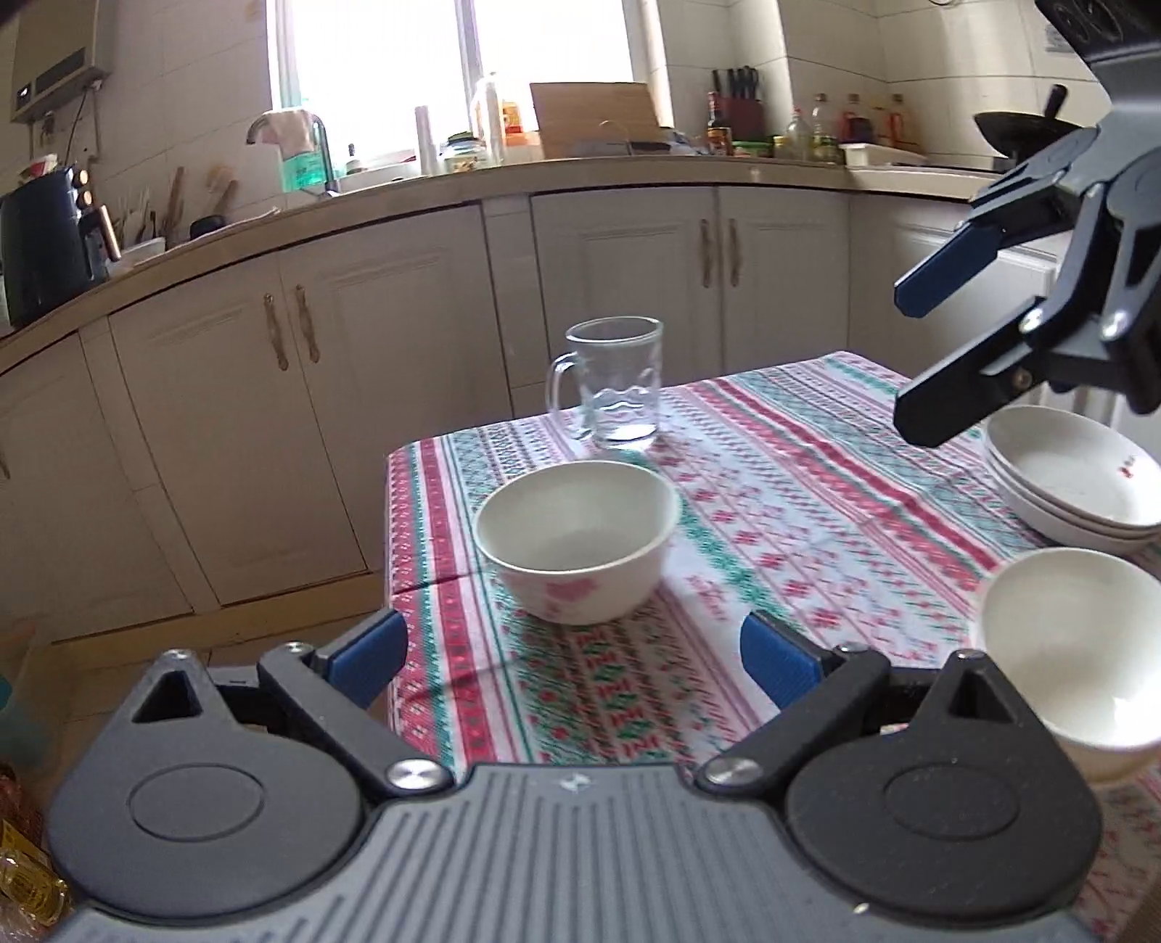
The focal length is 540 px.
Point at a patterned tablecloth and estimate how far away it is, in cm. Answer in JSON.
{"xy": [762, 508], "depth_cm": 35.9}
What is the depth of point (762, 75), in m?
1.144
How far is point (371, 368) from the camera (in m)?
0.913
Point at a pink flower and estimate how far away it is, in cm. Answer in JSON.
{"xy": [573, 591], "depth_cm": 24.9}
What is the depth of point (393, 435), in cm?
98.4
